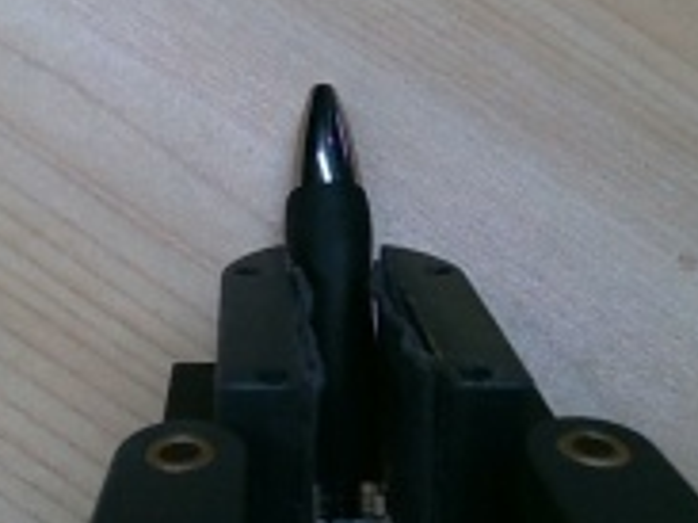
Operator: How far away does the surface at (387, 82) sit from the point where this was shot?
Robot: About 12.7 centimetres.
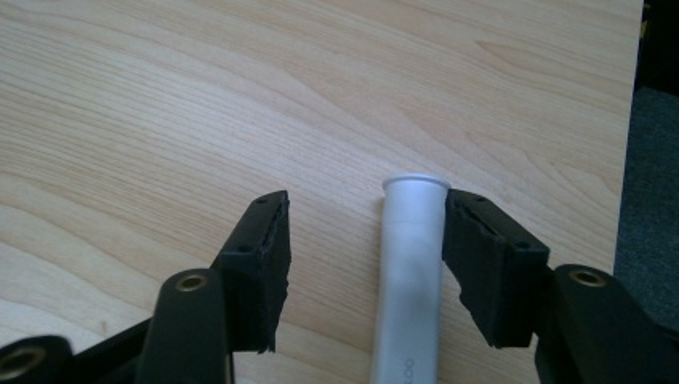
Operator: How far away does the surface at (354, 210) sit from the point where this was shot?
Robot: About 14.9 centimetres.
